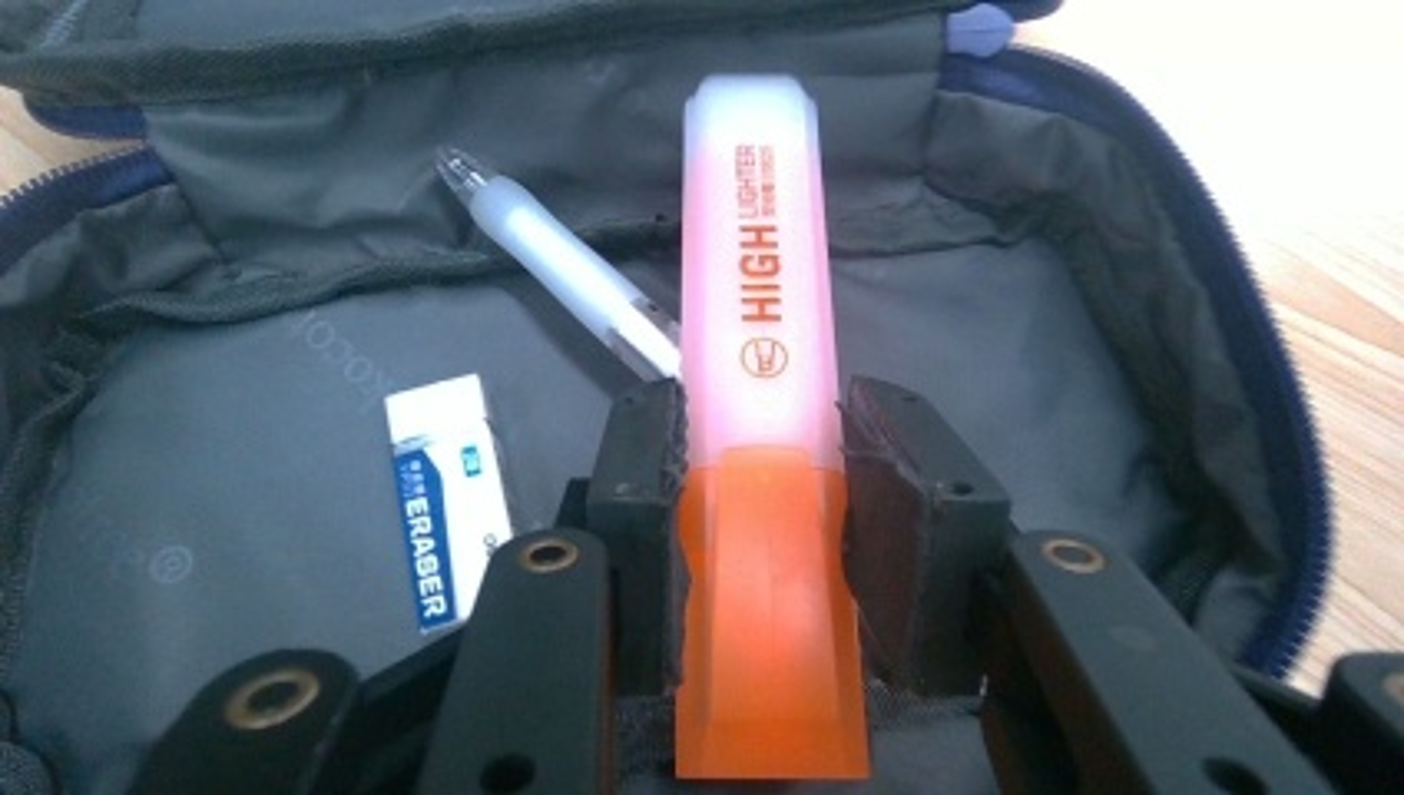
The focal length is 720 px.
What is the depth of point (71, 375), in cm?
13.3
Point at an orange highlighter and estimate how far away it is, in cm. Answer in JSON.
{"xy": [753, 332], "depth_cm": 9.2}
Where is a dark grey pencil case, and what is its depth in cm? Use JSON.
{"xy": [250, 498], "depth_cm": 12.8}
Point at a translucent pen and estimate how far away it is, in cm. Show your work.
Pixel: (564, 263)
Opposite edges: (541, 283), (581, 239)
Size in pixels = √((581 − 541)² + (283 − 239)²) = 59 px
Real size ≈ 1.1 cm
Depth = focal length × real size / size in pixels = 720 × 1.1 / 59 = 13.4 cm
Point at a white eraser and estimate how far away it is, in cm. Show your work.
Pixel: (445, 498)
Opposite edges: (403, 511), (501, 495)
Size in pixels = √((501 − 403)² + (511 − 495)²) = 99 px
Real size ≈ 1.6 cm
Depth = focal length × real size / size in pixels = 720 × 1.6 / 99 = 11.6 cm
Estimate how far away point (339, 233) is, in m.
0.146
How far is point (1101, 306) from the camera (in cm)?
14.6
